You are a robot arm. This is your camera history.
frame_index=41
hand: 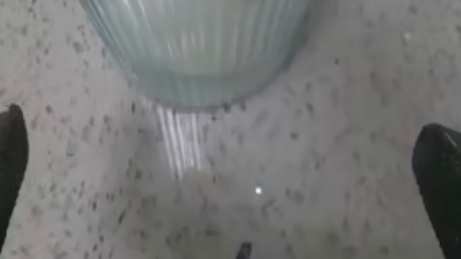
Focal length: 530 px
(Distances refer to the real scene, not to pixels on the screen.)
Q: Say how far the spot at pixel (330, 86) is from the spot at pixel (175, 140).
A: Roughly 6.0 cm.
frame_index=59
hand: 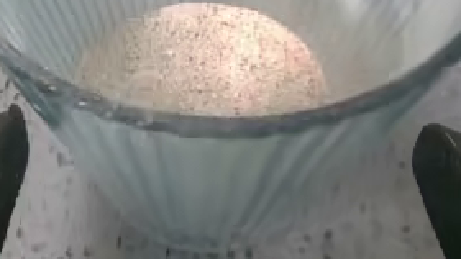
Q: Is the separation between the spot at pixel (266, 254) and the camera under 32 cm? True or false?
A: True.
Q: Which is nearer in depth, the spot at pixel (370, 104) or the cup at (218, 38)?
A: The spot at pixel (370, 104).
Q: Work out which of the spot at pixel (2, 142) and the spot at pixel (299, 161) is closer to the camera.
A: The spot at pixel (299, 161).
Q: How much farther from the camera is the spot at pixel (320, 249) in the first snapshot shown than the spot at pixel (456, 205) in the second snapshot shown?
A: 7.0 cm.
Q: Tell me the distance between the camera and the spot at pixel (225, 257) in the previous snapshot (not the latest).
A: Roughly 17.8 cm.
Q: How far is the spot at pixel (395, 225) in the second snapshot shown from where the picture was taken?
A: Roughly 17.0 cm.
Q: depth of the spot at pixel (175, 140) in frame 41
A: Roughly 19.2 cm.
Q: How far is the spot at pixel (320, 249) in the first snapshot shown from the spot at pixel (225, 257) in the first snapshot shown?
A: Roughly 3.2 cm.
